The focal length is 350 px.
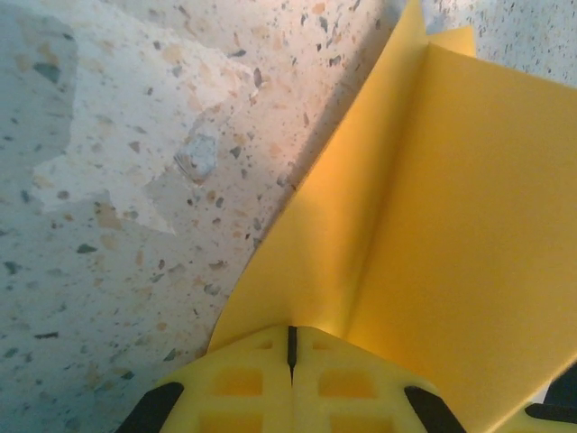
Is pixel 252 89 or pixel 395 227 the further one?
pixel 395 227

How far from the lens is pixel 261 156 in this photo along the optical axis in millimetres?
75

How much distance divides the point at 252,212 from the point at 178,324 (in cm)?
2.8

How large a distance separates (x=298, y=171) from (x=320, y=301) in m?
0.037

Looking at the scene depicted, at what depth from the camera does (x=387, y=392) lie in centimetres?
6.0

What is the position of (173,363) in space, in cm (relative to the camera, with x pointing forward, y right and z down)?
(7.3, -2.4, 3.1)

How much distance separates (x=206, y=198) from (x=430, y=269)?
0.058 m

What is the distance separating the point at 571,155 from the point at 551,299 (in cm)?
2.8

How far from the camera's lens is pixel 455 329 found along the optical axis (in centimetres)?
8.2

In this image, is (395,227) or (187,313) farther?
(395,227)

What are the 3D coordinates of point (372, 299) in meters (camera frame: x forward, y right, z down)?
(0.102, 0.025, 0.024)

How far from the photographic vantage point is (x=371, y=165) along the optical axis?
0.309 feet

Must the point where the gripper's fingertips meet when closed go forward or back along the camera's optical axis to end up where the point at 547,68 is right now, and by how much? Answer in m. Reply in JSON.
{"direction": "forward", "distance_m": 0.079}

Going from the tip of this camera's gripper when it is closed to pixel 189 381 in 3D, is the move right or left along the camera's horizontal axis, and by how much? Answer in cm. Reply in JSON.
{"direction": "left", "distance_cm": 1.9}

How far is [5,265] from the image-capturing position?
0.050m

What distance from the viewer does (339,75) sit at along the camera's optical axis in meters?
0.083

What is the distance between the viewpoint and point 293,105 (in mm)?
76

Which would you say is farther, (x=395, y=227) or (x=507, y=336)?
(x=395, y=227)

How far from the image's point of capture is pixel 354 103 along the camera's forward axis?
8.7 cm

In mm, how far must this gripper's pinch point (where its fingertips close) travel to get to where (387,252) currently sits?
36

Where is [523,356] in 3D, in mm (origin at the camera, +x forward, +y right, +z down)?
(72, 49, 29)

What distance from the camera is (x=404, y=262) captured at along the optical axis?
0.310ft

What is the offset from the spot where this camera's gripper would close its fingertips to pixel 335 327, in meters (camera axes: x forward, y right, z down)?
(0.012, 0.013, -0.001)

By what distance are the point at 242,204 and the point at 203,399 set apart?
3.7 centimetres

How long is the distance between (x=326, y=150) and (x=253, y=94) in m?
0.024
